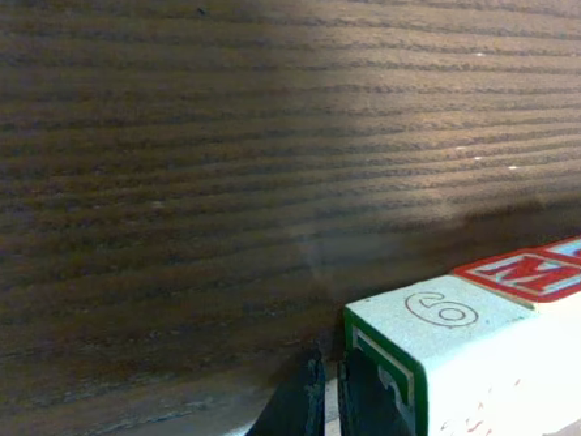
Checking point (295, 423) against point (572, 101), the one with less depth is point (295, 423).
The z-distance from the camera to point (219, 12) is 3.2 inches.
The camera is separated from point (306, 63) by 3.5 inches.
